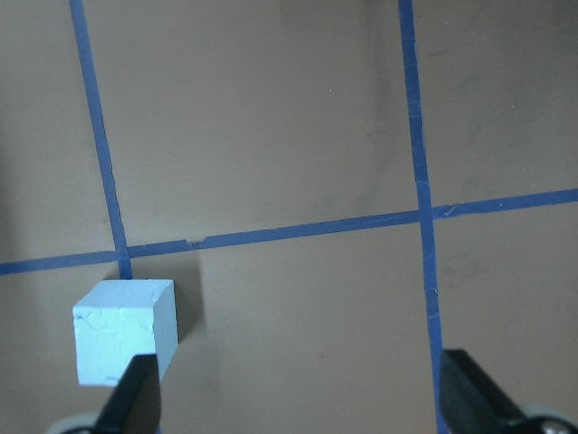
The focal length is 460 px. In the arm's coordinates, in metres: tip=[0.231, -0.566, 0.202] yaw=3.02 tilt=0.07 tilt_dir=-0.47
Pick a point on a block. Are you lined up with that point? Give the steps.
Block: at (124, 320)
Where the gripper would land: (294, 244)
Gap right in the image: about -0.120 m
Gap up in the image: about -0.041 m
Image right, in the arm's axes = (cos(yaw), sin(yaw)) = (cos(3.02), sin(3.02)) = (-0.993, 0.121)
Image up, in the arm's axes = (-sin(yaw), cos(yaw)) = (-0.121, -0.993)
Move = gap right * image right + gap up * image up = -0.120 * (-0.993, 0.121) + (-0.041) * (-0.121, -0.993) = (0.124, 0.026) m
Target = tip + move = (0.231, -0.566) + (0.124, 0.026) = (0.355, -0.540) m
Length of the move = sqrt(0.124^2 + 0.026^2) = 0.127 m
Lined up (within 0.02 m)? 0.127 >= 0.02, so no
